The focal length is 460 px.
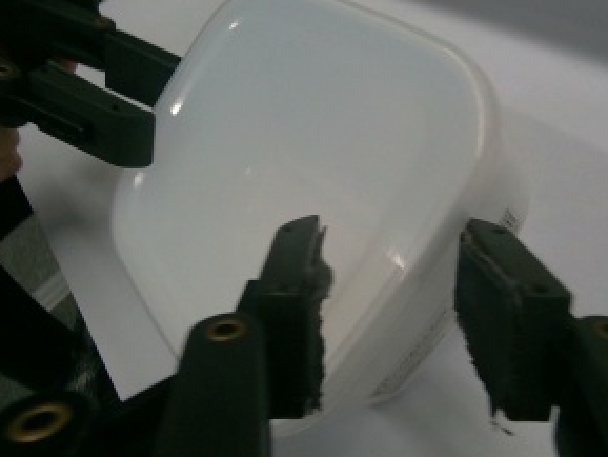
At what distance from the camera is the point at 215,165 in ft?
0.565

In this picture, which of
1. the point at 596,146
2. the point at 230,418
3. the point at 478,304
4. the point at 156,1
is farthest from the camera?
the point at 156,1

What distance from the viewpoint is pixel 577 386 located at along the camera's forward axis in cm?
6.1

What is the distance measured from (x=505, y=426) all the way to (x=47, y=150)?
1.110 ft

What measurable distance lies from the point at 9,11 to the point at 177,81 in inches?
2.78

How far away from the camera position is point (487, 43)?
229 mm

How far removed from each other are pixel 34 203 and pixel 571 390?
0.333 meters

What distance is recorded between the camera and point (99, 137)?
0.536 feet

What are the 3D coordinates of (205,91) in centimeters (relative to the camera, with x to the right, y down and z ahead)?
(-3.6, -5.1, 17.5)

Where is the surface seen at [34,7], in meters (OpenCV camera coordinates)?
(-0.104, -0.086, 0.188)

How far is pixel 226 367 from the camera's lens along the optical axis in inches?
2.43

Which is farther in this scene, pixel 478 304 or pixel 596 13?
pixel 596 13

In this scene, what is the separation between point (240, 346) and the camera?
6.5 cm

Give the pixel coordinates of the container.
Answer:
(327, 156)

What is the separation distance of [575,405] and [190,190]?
0.147 m

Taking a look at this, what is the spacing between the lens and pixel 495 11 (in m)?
0.238

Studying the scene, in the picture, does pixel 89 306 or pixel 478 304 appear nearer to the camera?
pixel 478 304

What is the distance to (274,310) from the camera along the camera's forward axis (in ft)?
0.238
